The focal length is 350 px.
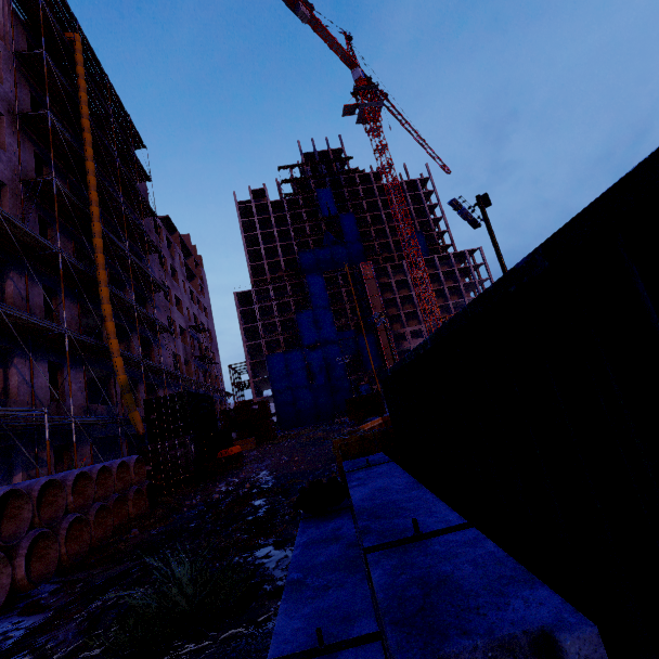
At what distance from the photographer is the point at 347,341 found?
75.4 m

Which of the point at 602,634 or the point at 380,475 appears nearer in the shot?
the point at 602,634

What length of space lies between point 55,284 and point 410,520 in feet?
73.8

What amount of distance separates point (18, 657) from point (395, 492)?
6.41 m

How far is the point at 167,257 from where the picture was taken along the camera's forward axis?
41686 millimetres

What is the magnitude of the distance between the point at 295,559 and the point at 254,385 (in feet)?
249

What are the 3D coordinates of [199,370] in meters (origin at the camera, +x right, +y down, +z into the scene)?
(-17.12, 5.39, 45.24)

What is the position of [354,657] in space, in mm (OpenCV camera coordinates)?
(117, 1537, 1597)

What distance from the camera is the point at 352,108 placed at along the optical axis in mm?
80169

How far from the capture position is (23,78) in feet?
63.8

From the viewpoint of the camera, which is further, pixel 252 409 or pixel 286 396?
pixel 286 396

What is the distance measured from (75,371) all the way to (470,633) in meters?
22.4

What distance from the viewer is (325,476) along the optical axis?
12529mm

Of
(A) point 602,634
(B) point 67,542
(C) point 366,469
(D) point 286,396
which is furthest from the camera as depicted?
(D) point 286,396

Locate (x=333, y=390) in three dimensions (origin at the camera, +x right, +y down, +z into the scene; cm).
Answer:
(66, 1282, 7203)

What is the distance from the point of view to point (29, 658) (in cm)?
475

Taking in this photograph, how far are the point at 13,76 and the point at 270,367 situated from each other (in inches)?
2272

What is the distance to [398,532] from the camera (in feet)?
6.41

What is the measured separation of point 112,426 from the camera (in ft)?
67.0

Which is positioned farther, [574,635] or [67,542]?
[67,542]

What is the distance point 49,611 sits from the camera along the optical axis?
20.6 ft

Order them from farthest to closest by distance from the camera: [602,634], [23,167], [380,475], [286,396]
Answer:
[286,396] → [23,167] → [380,475] → [602,634]

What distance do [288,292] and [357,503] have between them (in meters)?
76.7
